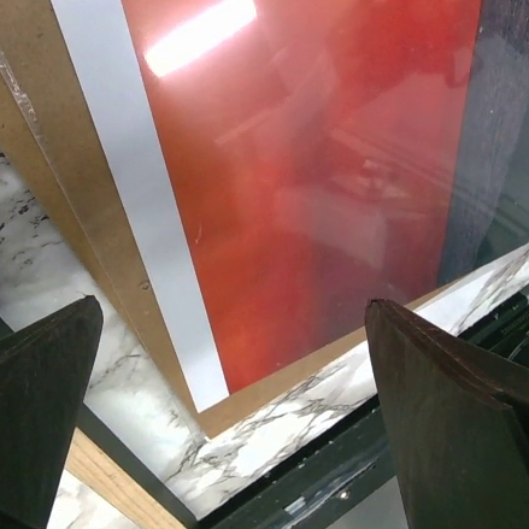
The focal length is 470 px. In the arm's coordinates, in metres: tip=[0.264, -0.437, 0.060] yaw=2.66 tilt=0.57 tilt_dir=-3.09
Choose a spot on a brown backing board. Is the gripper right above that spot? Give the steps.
Brown backing board: pixel (75, 188)
Going straight down, the gripper lands at: (193, 255)
Offset right in the image ≈ -0.035 m
Offset up in the image ≈ 0.036 m
Image right, in the arm's axes = (cos(yaw), sin(yaw)) = (cos(2.66), sin(2.66)) = (-0.886, 0.463)
Image up, in the arm's axes = (-sin(yaw), cos(yaw)) = (-0.463, -0.886)
Move = offset right · image right + offset up · image up = -0.035 · (-0.886, 0.463) + 0.036 · (-0.463, -0.886) = (0.014, -0.048) m
Target = tip + move = (0.264, -0.437) + (0.014, -0.048) = (0.278, -0.485) m
Distance to move = √(0.014² + (-0.048)²) = 0.050 m
Lined up (within 0.02 m)? 0.050 ≥ 0.02, so no
